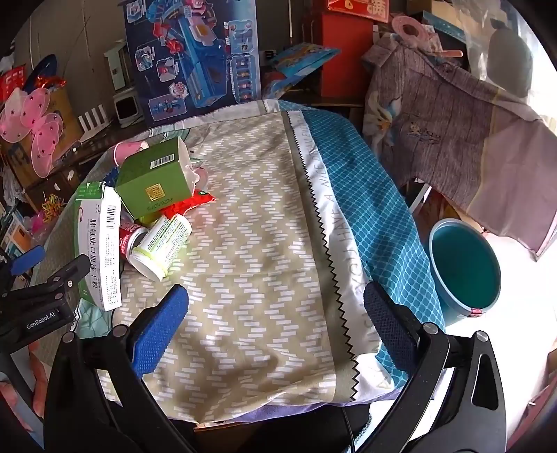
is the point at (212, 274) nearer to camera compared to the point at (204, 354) no
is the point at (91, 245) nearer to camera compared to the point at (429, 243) yes
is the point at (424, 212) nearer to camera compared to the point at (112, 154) no
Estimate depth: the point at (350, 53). 0.547 m
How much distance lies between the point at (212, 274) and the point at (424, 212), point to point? 1.092 m
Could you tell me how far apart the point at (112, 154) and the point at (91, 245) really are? 0.518 m
